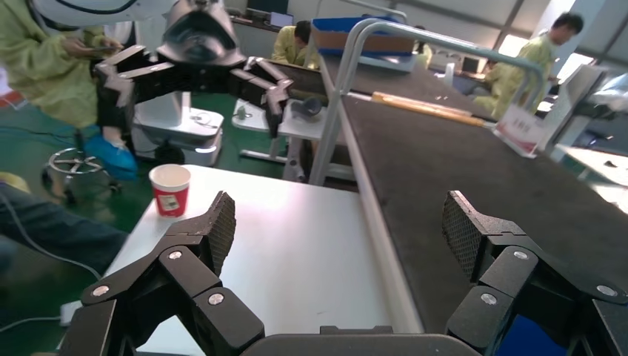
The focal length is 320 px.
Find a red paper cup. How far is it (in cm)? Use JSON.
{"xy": [169, 176], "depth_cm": 70.7}
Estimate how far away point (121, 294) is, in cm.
8.6
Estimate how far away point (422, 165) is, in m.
0.734
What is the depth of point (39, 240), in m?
1.227
